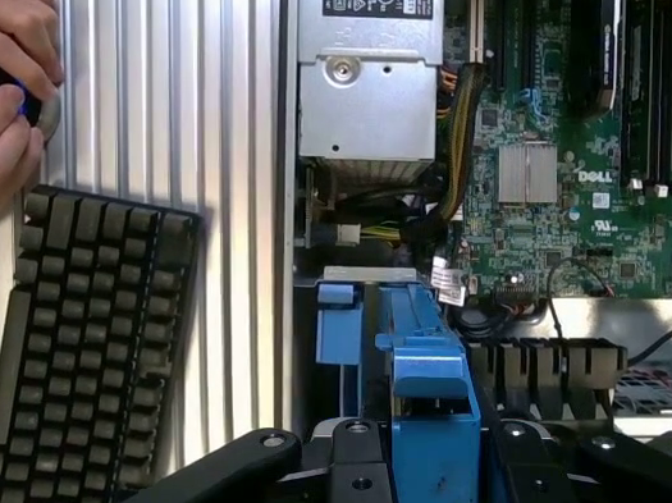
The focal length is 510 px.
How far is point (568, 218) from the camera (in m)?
0.383
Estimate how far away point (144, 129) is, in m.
0.395
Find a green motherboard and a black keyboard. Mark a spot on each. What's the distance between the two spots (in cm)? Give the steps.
Green motherboard: pixel (658, 181), depth ≈ 37.1 cm
Black keyboard: pixel (100, 296), depth ≈ 36.4 cm
Offset across the image ≈ 41.9 cm
Depth offset = 37.1 - 36.4 = 0.7 cm
Straight-line distance = √(offset across the image² + depth offset²) = √(41.9² + 0.7²) = 41.9 cm
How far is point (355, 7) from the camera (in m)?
0.228
